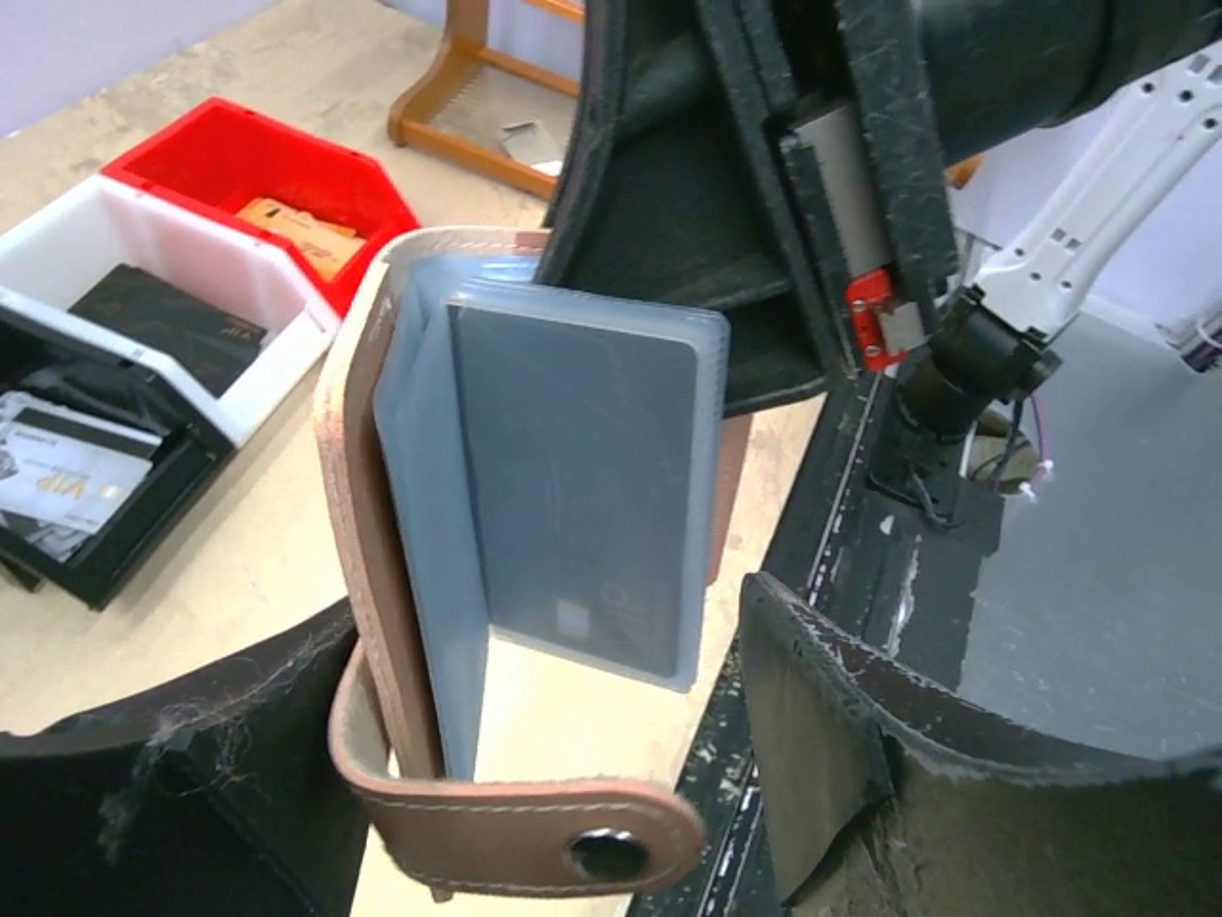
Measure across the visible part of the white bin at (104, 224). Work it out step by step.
Actual size ~ 19.0 cm
Edge pixels: (38, 211), (303, 375)
Size in the image = sqrt((303 - 38)**2 + (375 - 211)**2) = 312 px
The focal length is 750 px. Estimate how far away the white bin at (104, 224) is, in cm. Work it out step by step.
Depth = focal length * actual size / size in the image = 750 * 19.0 / 312 = 45.7 cm
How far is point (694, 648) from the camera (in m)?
0.17
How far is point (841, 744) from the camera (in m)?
0.08
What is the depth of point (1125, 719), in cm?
51.1
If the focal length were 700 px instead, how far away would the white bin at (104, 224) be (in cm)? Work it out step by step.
Depth = focal length * actual size / size in the image = 700 * 19.0 / 312 = 42.6 cm
